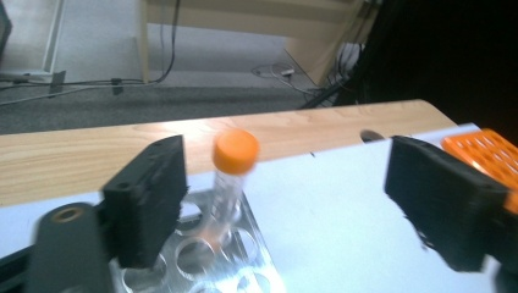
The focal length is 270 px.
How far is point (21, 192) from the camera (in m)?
0.226
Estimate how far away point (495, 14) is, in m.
0.942
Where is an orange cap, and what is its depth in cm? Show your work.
Pixel: (236, 144)
Edges: (214, 151), (258, 151)
Size in the image = 258 − 214 = 44 px
Physical size ≈ 2.0 cm
Depth = focal length × physical size ÷ size in the image = 270 × 2.0 ÷ 44 = 12.3 cm
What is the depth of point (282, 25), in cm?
151.1
